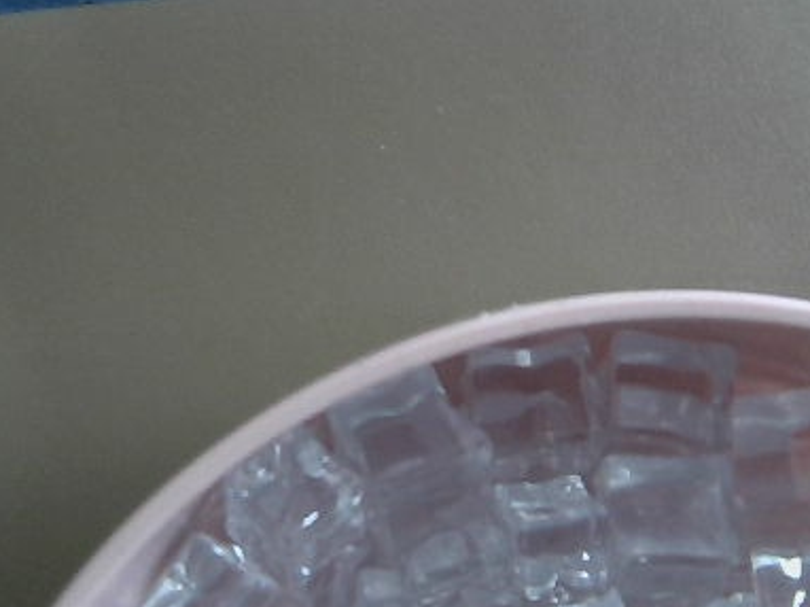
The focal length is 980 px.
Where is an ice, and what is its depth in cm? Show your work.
Location: (552, 518)
Opposite edges: (546, 482), (562, 598)
Size in pixels = sqrt((562 - 546)^2 + (598 - 482)^2) = 117 px
Actual size ≈ 2.2 cm
Distance from the camera = focal length * actual size / size in pixels = 980 * 2.2 / 117 = 18.4 cm
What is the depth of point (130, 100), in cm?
21.9
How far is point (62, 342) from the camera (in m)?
0.223
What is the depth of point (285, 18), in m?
0.218
